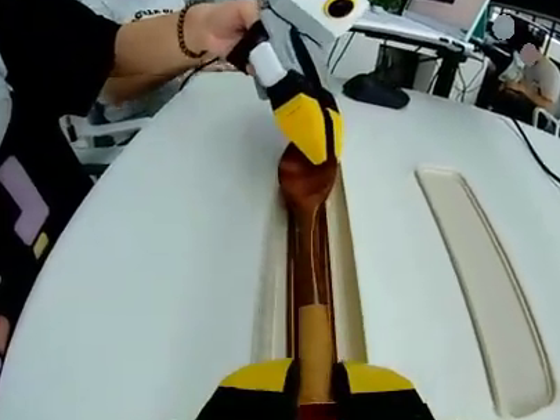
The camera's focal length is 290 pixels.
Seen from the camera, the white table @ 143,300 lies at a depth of 157 millimeters.
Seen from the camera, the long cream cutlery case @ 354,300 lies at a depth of 161 millimeters.
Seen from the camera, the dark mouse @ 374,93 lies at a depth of 384 millimeters.
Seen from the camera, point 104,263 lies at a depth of 176 millimeters.
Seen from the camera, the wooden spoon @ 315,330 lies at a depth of 124 millimeters.
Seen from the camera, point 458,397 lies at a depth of 111 millimeters.
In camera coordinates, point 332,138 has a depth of 209 millimeters.
